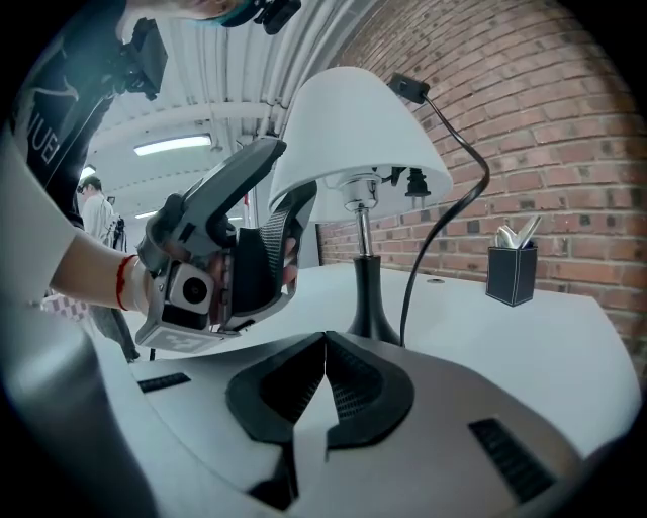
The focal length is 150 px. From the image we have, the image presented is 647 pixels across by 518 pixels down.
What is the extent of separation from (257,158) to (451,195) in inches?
23.42

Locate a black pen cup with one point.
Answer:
(511, 273)

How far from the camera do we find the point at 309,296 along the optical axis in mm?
467

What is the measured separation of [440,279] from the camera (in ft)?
1.464

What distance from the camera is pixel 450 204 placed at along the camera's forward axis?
0.424 meters

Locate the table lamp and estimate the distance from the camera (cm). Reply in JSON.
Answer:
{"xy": [354, 131], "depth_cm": 8.7}

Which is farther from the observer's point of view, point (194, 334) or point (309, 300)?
point (309, 300)

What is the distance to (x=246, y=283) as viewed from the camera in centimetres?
11.1

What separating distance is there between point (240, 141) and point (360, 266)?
9.720ft

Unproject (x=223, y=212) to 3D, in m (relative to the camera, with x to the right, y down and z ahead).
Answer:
(-0.074, -0.032, 0.097)

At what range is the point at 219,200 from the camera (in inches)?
3.52

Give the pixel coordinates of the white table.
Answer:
[525,343]

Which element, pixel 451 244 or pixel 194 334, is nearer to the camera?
pixel 194 334

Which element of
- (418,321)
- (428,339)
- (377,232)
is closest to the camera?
(428,339)

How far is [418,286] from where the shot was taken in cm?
42.8

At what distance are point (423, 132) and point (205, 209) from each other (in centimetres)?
18.6

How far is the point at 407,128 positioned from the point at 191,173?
452.5 centimetres

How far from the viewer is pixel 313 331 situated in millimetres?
270

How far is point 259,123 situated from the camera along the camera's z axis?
186.4 cm

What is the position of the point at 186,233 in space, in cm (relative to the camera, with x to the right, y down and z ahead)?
(-10.9, -1.9, 9.5)
